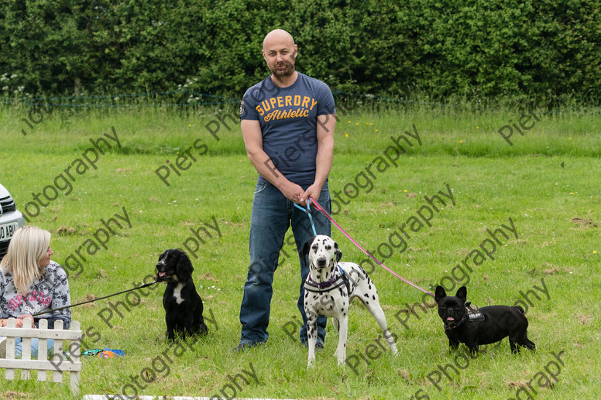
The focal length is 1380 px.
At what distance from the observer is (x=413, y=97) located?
121 feet

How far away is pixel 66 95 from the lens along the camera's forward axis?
39370 mm

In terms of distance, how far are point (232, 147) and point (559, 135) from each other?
7470 mm

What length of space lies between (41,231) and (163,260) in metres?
1.20

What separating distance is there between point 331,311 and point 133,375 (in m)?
1.52

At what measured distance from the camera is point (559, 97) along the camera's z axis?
3607 centimetres

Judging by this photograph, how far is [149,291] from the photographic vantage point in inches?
596

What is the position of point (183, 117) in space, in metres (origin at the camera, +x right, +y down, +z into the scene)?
(-2.95, -2.10, 35.05)

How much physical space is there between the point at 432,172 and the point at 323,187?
15.9 metres

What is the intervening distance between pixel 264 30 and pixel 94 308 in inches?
919

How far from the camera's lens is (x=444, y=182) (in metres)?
25.4

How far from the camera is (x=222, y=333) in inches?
475

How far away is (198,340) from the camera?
11.5 metres

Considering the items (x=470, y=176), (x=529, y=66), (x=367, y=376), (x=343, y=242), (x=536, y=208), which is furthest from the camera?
(x=529, y=66)

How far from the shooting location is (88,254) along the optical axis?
17.6 meters

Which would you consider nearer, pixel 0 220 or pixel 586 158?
pixel 0 220

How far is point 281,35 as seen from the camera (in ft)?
33.7

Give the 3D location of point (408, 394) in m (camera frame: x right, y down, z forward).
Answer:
(0.69, 1.25, 8.90)

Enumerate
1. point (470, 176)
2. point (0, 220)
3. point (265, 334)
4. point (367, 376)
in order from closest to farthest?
point (367, 376)
point (265, 334)
point (0, 220)
point (470, 176)

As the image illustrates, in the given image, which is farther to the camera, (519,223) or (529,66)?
(529,66)

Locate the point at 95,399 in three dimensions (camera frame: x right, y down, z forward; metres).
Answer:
(-1.33, 1.30, 8.98)

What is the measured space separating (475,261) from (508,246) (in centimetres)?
148

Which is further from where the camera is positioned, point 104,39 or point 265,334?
point 104,39
